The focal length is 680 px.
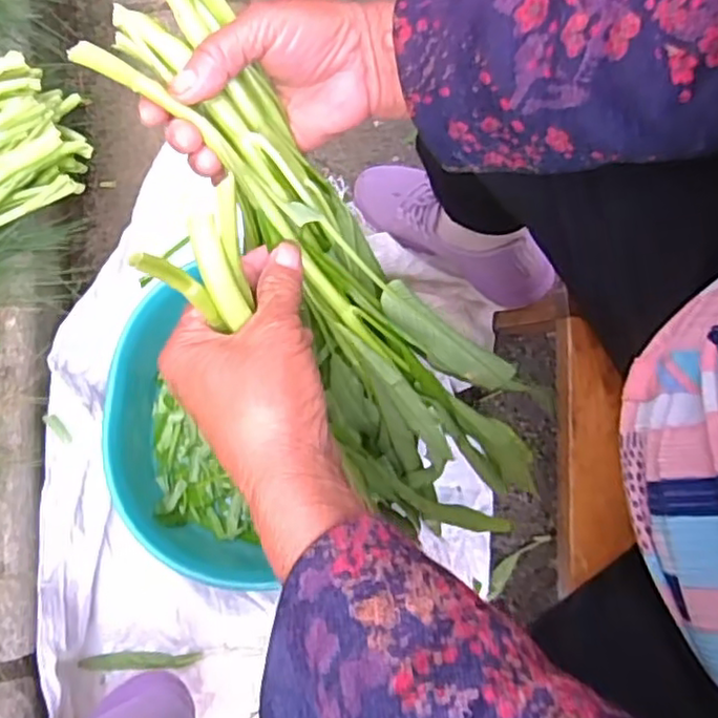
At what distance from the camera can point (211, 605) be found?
27.42 inches

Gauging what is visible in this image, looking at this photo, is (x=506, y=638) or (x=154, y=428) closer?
(x=506, y=638)

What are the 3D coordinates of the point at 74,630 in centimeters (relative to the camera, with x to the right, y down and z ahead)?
(-26.2, 23.9, 64.1)

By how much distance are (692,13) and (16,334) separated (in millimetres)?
600

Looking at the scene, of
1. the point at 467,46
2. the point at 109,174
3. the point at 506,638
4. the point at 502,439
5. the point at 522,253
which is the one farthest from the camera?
the point at 109,174

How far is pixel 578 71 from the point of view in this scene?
298mm

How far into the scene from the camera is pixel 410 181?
731mm

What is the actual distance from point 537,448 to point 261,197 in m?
0.536

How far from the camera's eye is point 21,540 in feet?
1.988

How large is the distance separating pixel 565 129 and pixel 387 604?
22.0cm

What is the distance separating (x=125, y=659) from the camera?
70.6cm

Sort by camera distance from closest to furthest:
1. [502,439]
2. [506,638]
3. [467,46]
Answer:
[506,638] < [467,46] < [502,439]

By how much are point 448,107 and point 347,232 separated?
0.085m

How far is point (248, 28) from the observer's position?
29.3 cm

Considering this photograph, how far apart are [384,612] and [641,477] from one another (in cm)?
15.1

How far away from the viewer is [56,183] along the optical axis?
24.19 inches

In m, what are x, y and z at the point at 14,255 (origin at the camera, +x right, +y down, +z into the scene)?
(-0.345, -0.105, 0.638)

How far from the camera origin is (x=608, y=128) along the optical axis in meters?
0.314

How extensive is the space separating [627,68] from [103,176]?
0.685m

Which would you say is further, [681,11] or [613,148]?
[613,148]

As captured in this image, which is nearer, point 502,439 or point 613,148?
point 613,148

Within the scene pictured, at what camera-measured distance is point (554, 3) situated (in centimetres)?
29.5

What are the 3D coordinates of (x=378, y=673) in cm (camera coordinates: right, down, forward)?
(0.4, 9.8, 24.0)
